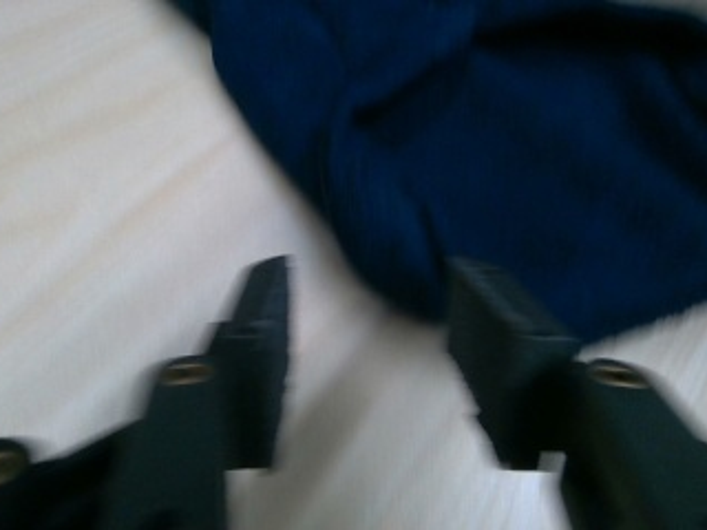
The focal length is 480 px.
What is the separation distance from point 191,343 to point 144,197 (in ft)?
0.18

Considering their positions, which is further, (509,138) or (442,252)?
(509,138)

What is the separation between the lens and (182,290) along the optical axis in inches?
5.72

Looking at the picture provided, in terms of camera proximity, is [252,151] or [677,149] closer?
[252,151]

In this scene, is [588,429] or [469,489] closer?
[588,429]

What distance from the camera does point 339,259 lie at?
160mm

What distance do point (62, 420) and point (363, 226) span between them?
100 mm

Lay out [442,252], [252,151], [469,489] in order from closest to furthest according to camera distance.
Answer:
[469,489] → [442,252] → [252,151]

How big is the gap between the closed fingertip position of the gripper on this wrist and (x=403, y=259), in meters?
0.03

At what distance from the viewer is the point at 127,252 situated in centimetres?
14.8

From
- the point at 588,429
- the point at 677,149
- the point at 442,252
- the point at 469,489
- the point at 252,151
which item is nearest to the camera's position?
the point at 588,429

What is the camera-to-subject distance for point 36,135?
163 mm

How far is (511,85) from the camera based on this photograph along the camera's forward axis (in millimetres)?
198

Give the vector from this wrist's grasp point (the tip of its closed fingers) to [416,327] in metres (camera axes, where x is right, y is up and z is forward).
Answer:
(0.016, -0.012, 0.037)

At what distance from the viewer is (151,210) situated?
157 mm

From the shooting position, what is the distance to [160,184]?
0.16m

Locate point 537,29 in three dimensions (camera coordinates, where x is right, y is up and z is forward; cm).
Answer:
(8.0, 10.2, 21.2)

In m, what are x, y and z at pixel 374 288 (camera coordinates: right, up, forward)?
(0.007, -0.007, 0.155)

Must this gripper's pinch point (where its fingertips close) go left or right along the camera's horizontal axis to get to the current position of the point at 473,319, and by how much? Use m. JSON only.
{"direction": "right", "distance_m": 0.018}

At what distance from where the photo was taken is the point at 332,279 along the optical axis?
0.16m

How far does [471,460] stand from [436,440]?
0.036ft

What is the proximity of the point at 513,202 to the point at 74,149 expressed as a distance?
0.16 m

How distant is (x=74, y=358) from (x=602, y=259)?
0.17 meters

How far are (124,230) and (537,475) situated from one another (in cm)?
14.5

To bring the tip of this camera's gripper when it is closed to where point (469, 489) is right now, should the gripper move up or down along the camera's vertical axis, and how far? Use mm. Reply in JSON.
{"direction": "down", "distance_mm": 54}

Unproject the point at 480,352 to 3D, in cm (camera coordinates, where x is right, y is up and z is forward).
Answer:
(2.2, -1.5, 8.6)

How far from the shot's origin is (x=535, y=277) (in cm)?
16.3
